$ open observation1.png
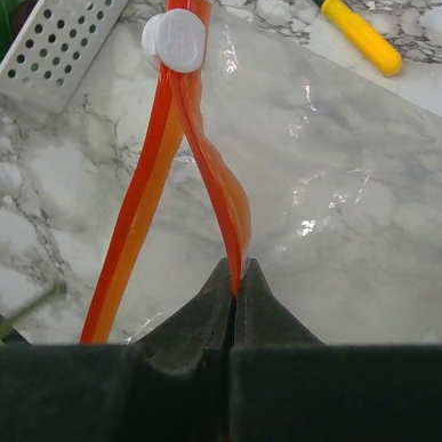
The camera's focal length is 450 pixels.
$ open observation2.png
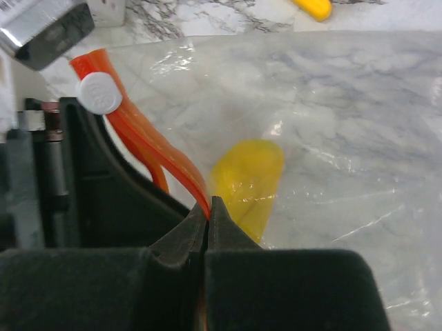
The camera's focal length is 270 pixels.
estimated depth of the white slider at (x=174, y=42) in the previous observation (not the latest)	11.2 cm
